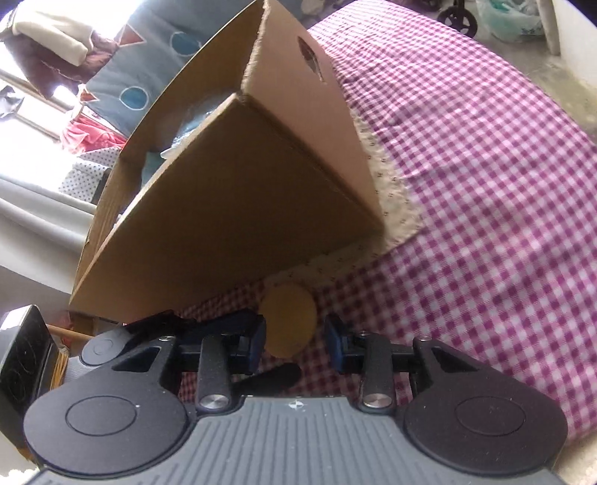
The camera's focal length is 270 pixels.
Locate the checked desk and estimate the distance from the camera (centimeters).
(485,157), 13.0 centimetres
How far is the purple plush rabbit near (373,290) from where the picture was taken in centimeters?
Not in this picture
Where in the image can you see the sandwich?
Not in this picture
